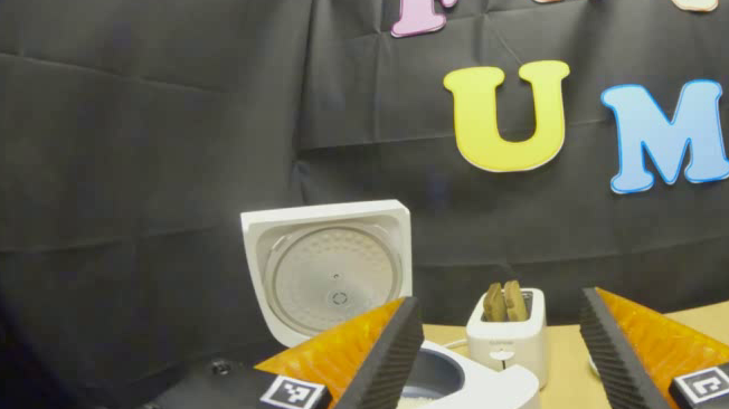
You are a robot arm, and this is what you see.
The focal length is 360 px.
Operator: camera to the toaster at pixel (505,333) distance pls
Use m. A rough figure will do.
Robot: approximately 0.53 m
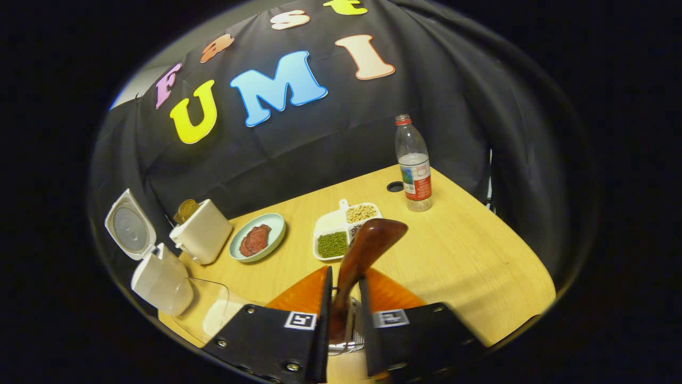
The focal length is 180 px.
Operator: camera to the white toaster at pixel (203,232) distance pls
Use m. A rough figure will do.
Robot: approximately 0.41 m
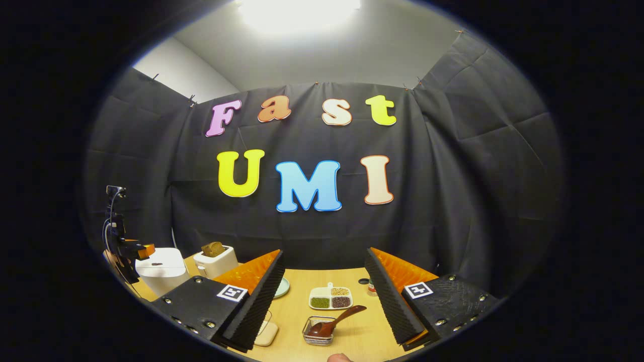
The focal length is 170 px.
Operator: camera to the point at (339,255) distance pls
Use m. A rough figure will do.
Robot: approximately 0.82 m
